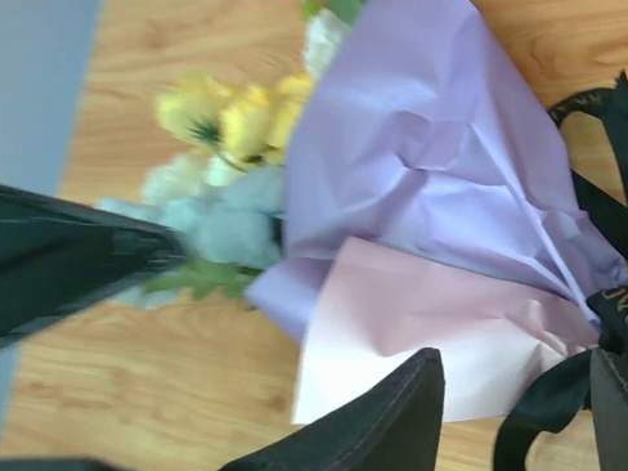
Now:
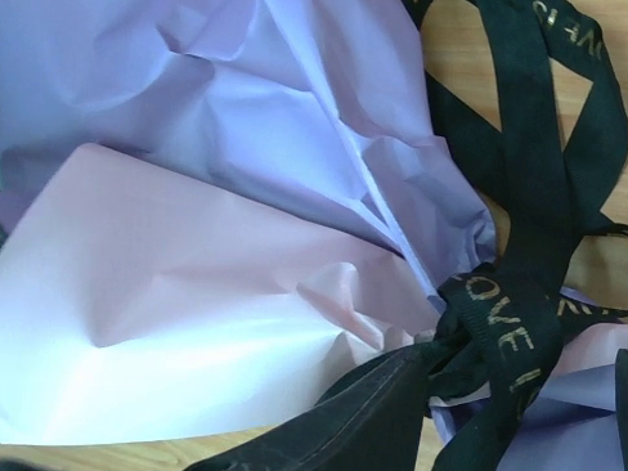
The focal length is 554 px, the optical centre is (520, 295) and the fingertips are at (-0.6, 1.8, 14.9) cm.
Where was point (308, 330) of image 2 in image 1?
[515, 342]
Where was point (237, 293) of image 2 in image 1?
[464, 320]
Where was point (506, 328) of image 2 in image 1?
out of view
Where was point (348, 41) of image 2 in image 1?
[520, 151]
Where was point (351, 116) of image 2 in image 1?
[530, 198]
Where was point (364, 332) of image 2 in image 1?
[553, 344]
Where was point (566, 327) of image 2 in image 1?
out of view
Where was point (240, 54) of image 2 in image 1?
[452, 165]
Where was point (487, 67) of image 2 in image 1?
[609, 160]
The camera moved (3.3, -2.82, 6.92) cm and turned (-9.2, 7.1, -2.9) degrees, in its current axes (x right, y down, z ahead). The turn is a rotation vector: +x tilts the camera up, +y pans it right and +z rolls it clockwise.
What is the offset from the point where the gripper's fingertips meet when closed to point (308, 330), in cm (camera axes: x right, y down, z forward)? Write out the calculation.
In image 1: (515, 342)
Lens distortion: small
With the camera's turn undone = (515, 342) rotated by (9.2, -7.1, 2.9) degrees = (446, 251)
Disparity in x = 446 - 308 = 138 px
Pixels from centre = 446 - 520 = -74 px
Depth = (focal length · move right - pixels from centre · move ahead) / disparity = (554 · 3.3 - (-74) · 6.92) / 138 = (1828.2 - (-512.08)) / 138 = 2340.28 / 138 = 17.0 cm
Right of the camera = (x - centre x) · depth / focal length = (308 - 520) · 17.0 / 554 = -6.5 cm
Down from the camera = (y - centre y) · depth / focal length = (330 - 295) · 17.0 / 554 = 1.1 cm
From the fingertips = (right, down, depth) - fingertips = (-6.5, 1.1, 17.0) - (-0.6, 1.8, 14.9) = (-5.9, -0.7, 2.1) cm
Between the fingers? no
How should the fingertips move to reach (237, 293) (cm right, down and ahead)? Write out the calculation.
In image 1: (464, 320)
Lens distortion: small
With the camera's turn undone = (464, 320) rotated by (9.2, -7.1, 2.9) degrees = (394, 226)
Disparity in x = 394 - 237 = 157 px
Pixels from centre = 394 - 520 = -126 px
Depth = (focal length · move right - pixels from centre · move ahead) / disparity = (554 · 3.3 - (-126) · 6.92) / 157 = (1828.2 - (-871.92)) / 157 = 2700.12 / 157 = 17.2 cm
Right of the camera = (x - centre x) · depth / focal length = (237 - 520) · 17.2 / 554 = -8.8 cm
Down from the camera = (y - centre y) · depth / focal length = (293 - 295) · 17.2 / 554 = -0.1 cm
From the fingertips = (right, down, depth) - fingertips = (-8.8, -0.1, 17.2) - (-0.6, 1.8, 14.9) = (-8.2, -1.9, 2.3) cm
Between the fingers? no
